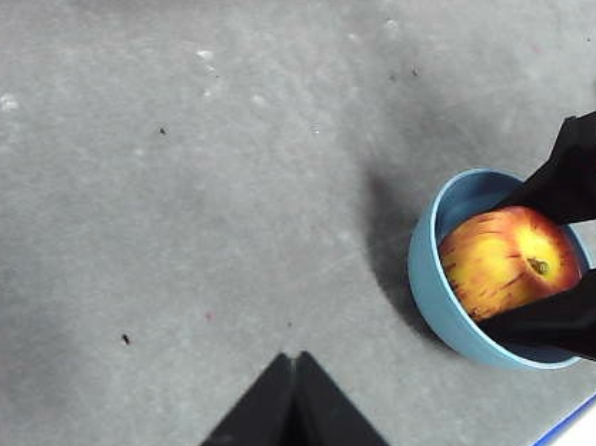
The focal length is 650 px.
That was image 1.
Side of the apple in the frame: right.
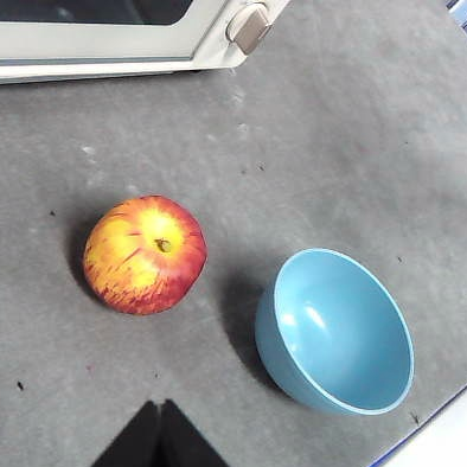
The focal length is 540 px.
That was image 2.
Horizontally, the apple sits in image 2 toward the left.
